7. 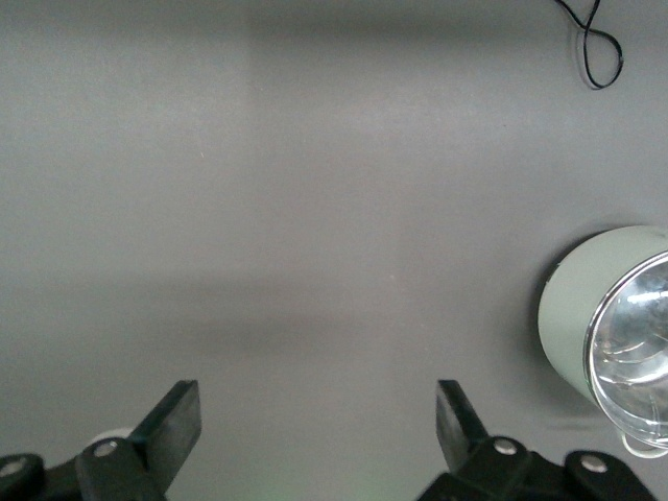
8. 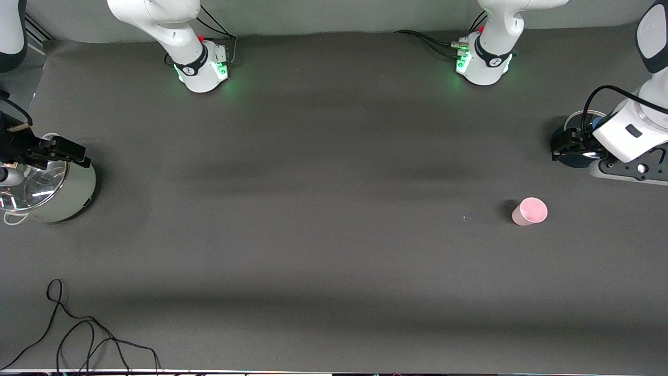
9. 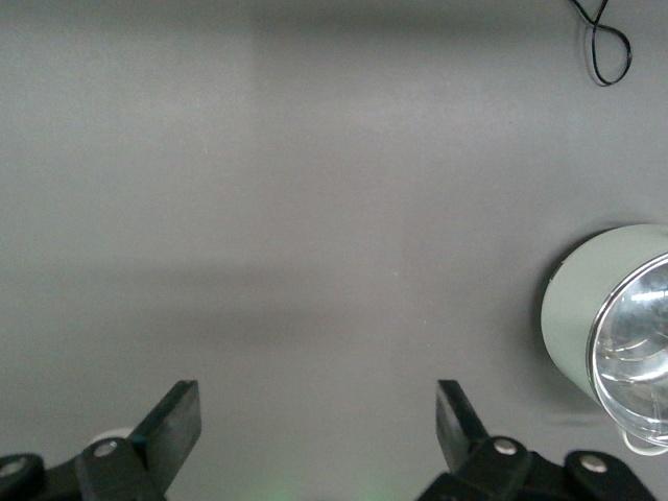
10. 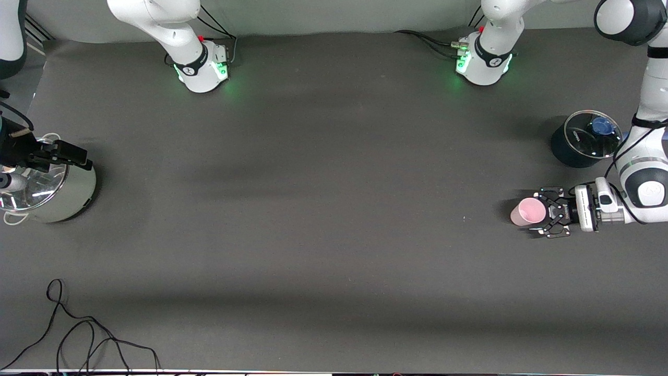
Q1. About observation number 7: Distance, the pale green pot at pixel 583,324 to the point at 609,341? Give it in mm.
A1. 142

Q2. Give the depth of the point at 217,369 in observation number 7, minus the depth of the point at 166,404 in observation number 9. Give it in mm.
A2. 474

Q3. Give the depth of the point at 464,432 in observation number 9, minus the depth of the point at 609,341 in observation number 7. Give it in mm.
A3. -446

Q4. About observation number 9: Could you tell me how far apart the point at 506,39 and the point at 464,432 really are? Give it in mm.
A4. 533

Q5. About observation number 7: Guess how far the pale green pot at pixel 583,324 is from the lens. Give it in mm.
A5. 464

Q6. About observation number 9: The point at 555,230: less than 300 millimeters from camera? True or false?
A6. false

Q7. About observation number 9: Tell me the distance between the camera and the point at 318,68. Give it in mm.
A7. 514

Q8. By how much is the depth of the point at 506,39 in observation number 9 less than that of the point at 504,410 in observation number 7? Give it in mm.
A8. 108

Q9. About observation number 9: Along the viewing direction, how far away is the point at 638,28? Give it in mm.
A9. 498

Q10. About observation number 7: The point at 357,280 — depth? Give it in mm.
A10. 573

